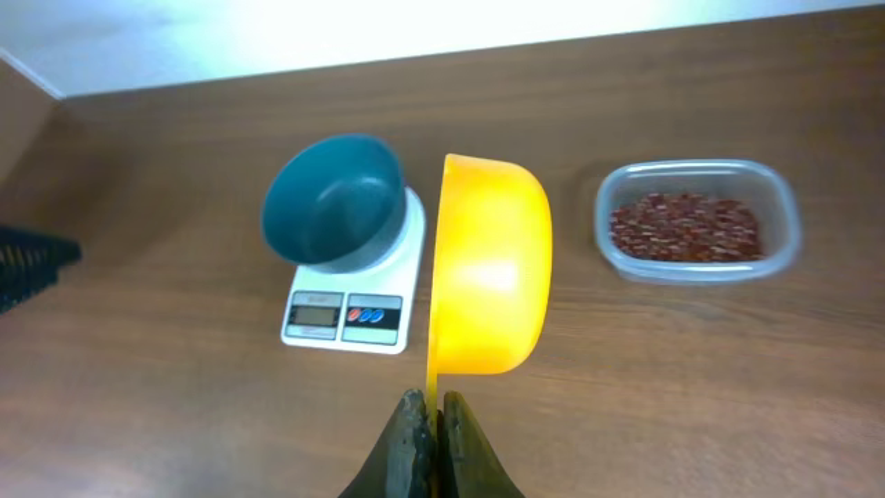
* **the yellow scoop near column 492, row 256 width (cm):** 3
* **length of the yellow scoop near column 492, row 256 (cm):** 5
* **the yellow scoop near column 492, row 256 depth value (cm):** 10
